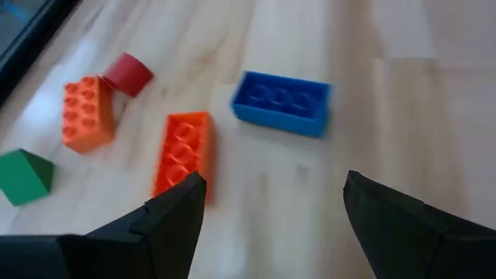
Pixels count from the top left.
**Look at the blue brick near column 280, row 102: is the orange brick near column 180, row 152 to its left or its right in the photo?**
left

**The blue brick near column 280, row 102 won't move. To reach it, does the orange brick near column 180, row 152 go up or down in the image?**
up

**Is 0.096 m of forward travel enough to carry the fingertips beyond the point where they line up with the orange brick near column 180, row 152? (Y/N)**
Y

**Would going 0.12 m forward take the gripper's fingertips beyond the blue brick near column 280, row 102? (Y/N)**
Y

